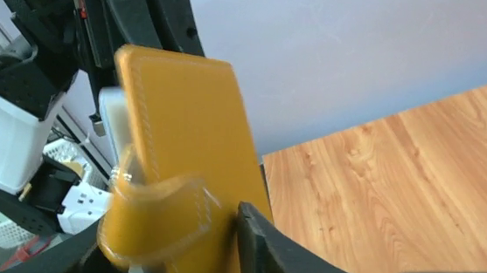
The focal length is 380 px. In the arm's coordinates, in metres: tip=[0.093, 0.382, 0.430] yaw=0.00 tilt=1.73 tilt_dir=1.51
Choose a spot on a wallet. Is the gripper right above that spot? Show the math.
Wallet: pixel (187, 173)
Spot straight below the gripper: (186, 211)
Offset right in the picture ≈ 0.010 m
Offset up in the picture ≈ -0.005 m (measured in the arm's xy plane; from this camera angle, the point appears above the landing spot)
Picture right, in the arm's axes = (cos(yaw), sin(yaw)) = (cos(0.00), sin(0.00)) = (1.000, 0.000)
Picture up, in the arm's axes = (-sin(yaw), cos(yaw)) = (0.000, 1.000)
Move = offset right × picture right + offset up × picture up = 0.010 × (1.000, 0.000) + (-0.005) × (0.000, 1.000) = (0.010, -0.005) m
Target = tip + move = (0.093, 0.382) + (0.010, -0.005) = (0.103, 0.377) m
Length of the move = √(0.010² + (-0.005)²) = 0.011 m
Lined up (within 0.02 m)? 0.011 < 0.02, so yes
